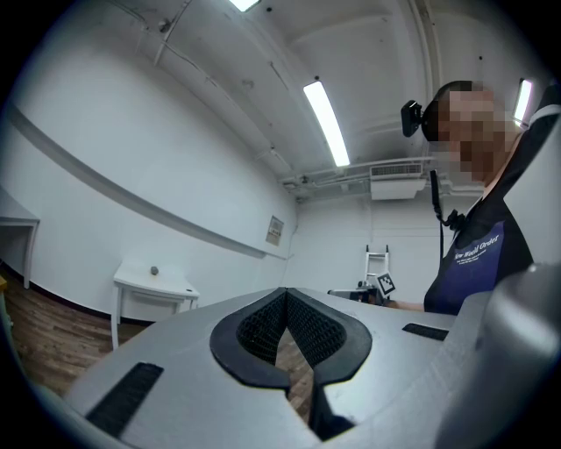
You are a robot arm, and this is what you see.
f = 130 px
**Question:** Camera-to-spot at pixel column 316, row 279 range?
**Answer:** Approximately 2.68 m

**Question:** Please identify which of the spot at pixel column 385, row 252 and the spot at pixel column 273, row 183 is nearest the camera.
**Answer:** The spot at pixel column 385, row 252

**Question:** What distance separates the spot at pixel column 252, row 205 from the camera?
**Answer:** Approximately 2.43 m

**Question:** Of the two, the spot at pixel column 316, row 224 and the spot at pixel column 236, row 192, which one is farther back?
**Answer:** The spot at pixel column 316, row 224

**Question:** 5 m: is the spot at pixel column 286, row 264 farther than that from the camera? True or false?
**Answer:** False

